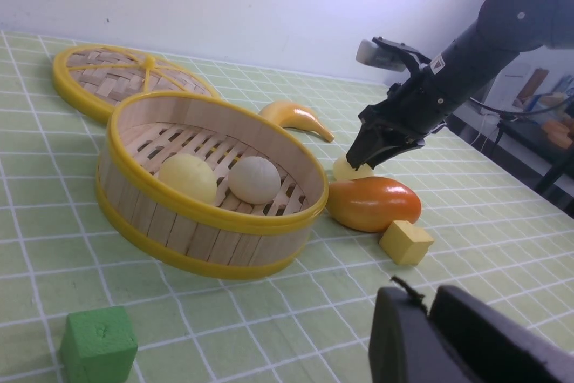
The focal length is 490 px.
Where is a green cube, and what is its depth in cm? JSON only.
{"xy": [100, 342], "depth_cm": 28.6}
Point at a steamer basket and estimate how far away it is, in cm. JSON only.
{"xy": [232, 239], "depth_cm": 38.8}
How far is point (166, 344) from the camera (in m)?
0.342
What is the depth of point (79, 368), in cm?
28.1
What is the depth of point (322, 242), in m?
0.511
